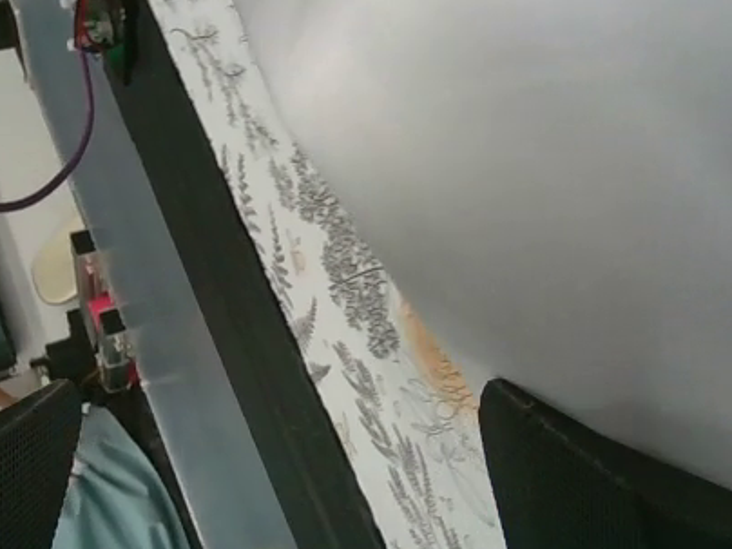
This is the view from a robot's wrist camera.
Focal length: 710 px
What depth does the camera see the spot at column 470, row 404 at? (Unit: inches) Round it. 8 in
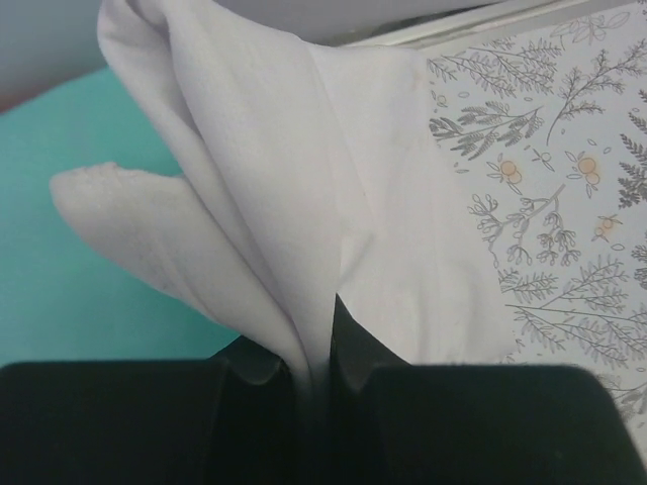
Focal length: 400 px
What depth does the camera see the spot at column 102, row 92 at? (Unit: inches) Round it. 9 in
